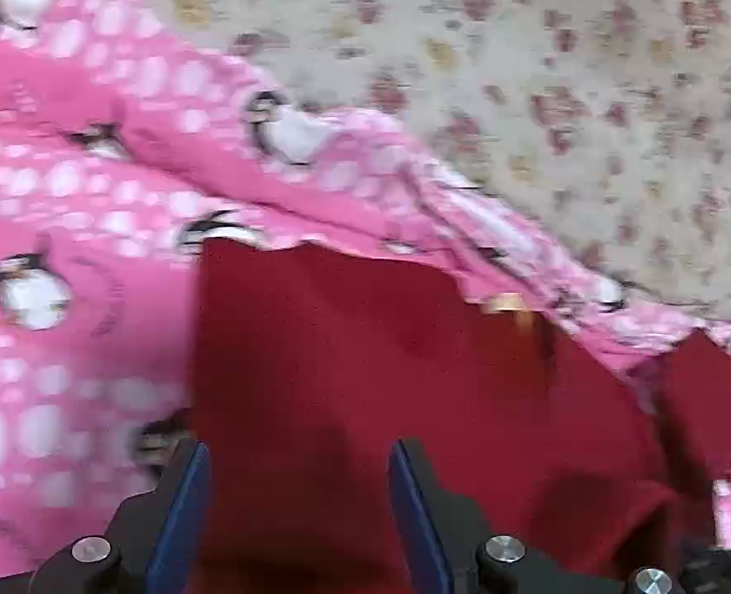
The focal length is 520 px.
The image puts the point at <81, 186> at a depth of 25.8 cm.
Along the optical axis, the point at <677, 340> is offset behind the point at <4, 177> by 23.9 cm.
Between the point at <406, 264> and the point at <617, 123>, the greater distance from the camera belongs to the point at <617, 123>.
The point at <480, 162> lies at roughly 35.6 cm from the camera.
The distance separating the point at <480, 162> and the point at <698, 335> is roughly 32.3 cm.
